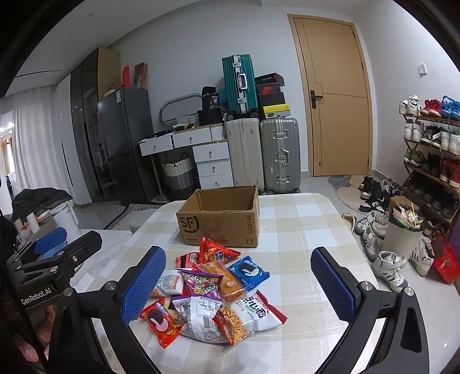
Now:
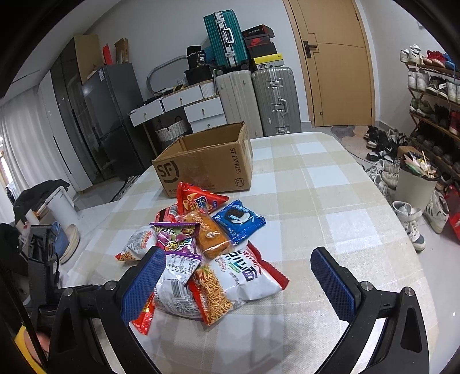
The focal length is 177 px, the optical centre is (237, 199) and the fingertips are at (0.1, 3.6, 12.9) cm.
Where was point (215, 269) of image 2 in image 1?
[236, 309]
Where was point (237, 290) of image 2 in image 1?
[252, 324]
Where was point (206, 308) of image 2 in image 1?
[229, 335]
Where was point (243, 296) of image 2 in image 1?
[255, 328]
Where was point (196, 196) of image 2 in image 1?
[215, 250]
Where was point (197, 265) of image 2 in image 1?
[220, 305]
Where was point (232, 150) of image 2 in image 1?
[247, 216]
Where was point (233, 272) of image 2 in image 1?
[249, 311]
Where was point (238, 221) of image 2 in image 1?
[250, 274]
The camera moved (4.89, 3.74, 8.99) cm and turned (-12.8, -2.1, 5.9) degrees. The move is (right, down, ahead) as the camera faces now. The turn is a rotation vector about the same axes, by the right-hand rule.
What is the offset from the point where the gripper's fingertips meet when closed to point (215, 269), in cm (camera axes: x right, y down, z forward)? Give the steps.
Match in image 1: (236, 309)
Lens distortion: large, but it has little effect on this depth
With the camera's turn undone = (236, 309) rotated by (12.8, 2.1, -5.9) degrees = (251, 260)
Parallax in x = 251 - 215 = 36 px
Pixels from centre = 251 - 237 = 14 px
Depth = (focal length · move right - pixels from centre · move ahead) / parallax = (177 · 4.89 - 14 · 8.99) / 36 = (865.53 - 125.86) / 36 = 739.67 / 36 = 20.5 cm
Right of the camera ≈ -2.7 cm
Down from the camera ≈ 8.5 cm
From the fingertips = (right, down, depth) - fingertips = (-2.7, 8.5, 20.5) - (0.1, 3.6, 12.9) = (-2.8, 4.9, 7.6) cm
Is that point where the fingertips would close? no
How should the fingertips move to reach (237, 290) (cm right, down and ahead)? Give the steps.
Match in image 1: (252, 324)
Lens distortion: too large to triangulate
Depth by eye ≈ 17.6 cm
Right of the camera ≈ 0.0 cm
Down from the camera ≈ 9.9 cm
From the fingertips = (right, down, depth) - fingertips = (0.0, 9.9, 17.6) - (0.1, 3.6, 12.9) = (-0.1, 6.3, 4.7) cm
Is that point where the fingertips would close? no
